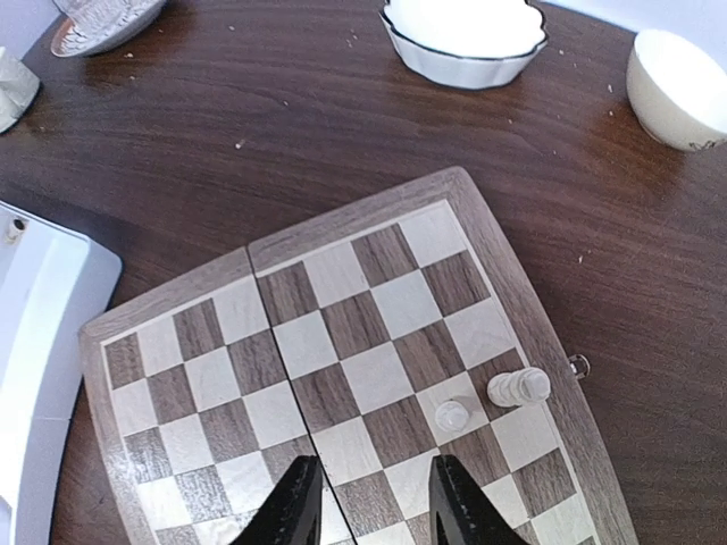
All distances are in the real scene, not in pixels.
From pixel (183, 316), how far is pixel (251, 216)?
8.6 cm
Quick one: depth of pixel (118, 426)?
19.2 cm
Please tell me the depth of pixel (251, 216) as seen from the camera.
25.9 cm
What is the depth separation between pixel (183, 316) and pixel (158, 15), the farther of the two?
16.1 cm
Please tell me the depth of pixel (170, 323) as seen from the camera.
21.1 cm
